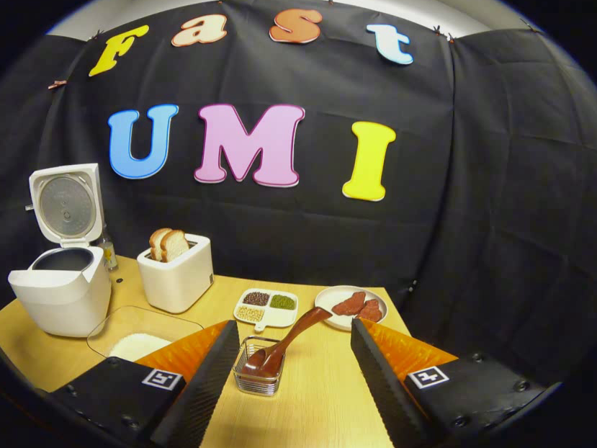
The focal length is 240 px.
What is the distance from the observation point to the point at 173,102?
24.69 inches

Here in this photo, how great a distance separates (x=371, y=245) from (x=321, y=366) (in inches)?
20.67

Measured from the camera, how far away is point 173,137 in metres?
0.663

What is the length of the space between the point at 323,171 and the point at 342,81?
0.383 m

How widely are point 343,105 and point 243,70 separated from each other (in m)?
0.380

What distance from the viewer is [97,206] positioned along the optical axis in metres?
0.430

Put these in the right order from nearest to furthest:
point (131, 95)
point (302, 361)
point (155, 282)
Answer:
point (302, 361) → point (155, 282) → point (131, 95)

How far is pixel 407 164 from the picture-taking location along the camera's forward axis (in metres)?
0.728

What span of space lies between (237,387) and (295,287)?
0.412 metres

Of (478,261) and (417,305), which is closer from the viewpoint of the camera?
(478,261)

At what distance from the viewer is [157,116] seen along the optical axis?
2.071ft

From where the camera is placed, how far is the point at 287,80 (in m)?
0.639

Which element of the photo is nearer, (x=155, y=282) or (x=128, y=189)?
(x=155, y=282)

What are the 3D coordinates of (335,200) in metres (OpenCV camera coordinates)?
(0.123, -0.087, 0.745)

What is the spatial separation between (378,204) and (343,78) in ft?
1.719

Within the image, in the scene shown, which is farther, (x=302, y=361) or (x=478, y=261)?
(x=478, y=261)

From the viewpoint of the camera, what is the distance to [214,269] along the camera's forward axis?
78.4 cm

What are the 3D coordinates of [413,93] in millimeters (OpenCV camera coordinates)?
(445, -561, 666)

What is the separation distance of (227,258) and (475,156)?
0.998 meters

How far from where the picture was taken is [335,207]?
750 mm

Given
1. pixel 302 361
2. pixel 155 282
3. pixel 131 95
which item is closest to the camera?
pixel 302 361

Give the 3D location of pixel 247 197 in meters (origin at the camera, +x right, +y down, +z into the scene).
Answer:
(-0.166, -0.096, 0.729)

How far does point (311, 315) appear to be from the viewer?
0.357 m
